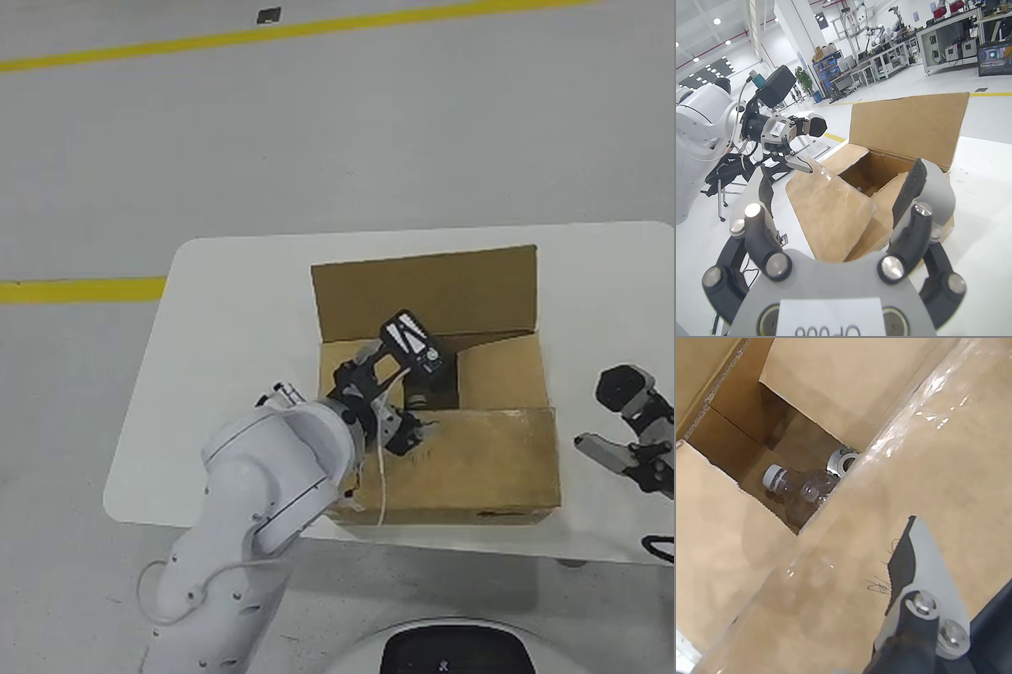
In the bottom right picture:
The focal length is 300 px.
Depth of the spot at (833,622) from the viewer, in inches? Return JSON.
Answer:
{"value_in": 7.5}
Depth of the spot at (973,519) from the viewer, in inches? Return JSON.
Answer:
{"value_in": 7.5}
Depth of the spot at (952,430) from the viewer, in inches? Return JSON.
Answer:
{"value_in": 7.5}
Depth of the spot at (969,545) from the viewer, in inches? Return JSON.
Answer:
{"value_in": 7.5}
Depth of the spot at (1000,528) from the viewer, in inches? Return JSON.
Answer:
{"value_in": 7.5}
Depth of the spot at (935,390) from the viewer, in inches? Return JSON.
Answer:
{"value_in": 7.5}
